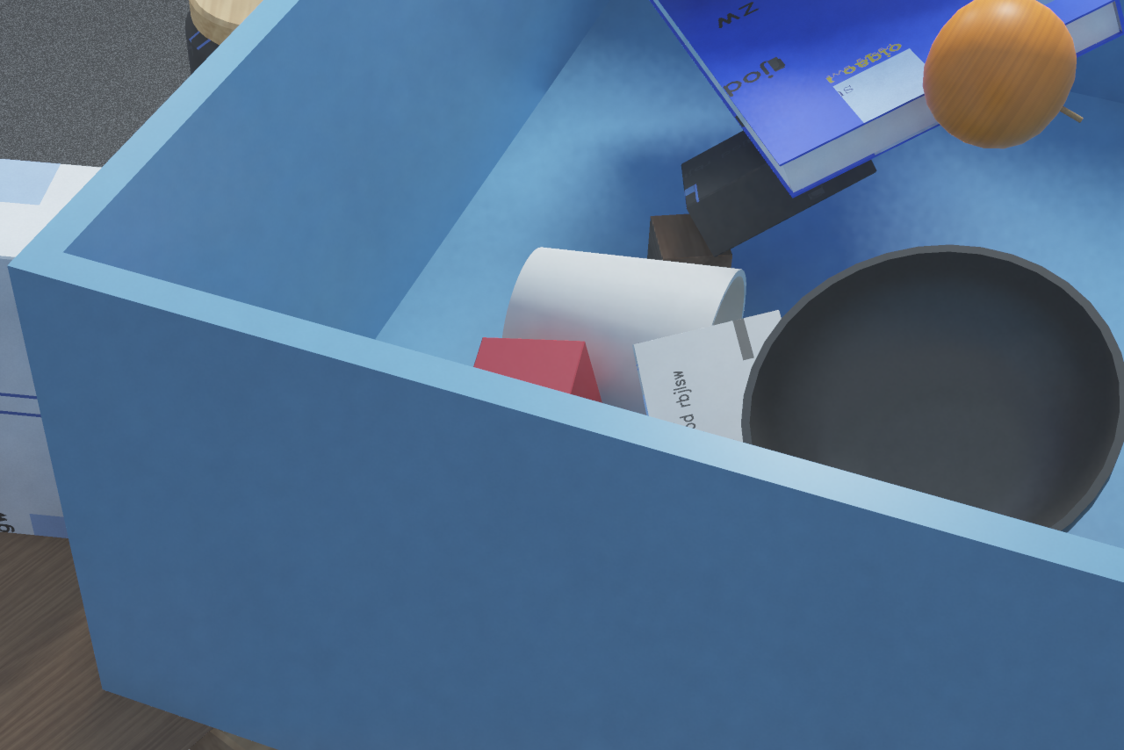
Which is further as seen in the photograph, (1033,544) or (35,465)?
(35,465)

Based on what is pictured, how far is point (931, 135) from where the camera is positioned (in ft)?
3.41

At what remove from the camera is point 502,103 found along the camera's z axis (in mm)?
989

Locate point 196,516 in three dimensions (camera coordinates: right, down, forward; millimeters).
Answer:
(-128, 50, 642)

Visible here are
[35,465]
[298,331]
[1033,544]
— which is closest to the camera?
[1033,544]

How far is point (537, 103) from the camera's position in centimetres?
105.0

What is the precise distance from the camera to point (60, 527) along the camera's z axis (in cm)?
79.5

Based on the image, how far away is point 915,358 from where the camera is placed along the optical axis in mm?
657

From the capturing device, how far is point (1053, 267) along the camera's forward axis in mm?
955

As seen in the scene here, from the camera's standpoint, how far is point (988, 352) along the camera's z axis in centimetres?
64.9

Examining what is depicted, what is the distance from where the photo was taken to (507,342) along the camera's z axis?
782mm

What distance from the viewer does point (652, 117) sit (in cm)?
104.5

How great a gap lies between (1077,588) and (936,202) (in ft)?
1.66

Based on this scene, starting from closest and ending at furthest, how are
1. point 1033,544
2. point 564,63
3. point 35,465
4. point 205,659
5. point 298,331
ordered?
point 1033,544, point 298,331, point 205,659, point 35,465, point 564,63

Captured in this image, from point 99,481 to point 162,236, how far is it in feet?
0.30

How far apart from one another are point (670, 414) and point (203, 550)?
188 millimetres

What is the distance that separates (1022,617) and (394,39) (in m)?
0.42

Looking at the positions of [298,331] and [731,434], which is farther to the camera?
[731,434]

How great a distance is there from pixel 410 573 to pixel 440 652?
0.04 meters

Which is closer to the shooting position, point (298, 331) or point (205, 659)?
point (298, 331)

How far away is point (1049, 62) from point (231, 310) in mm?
353

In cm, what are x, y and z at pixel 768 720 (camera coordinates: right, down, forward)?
(6.8, 11.3, 60.0)

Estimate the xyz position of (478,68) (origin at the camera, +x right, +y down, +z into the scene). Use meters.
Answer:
(-0.043, -0.156, 0.937)
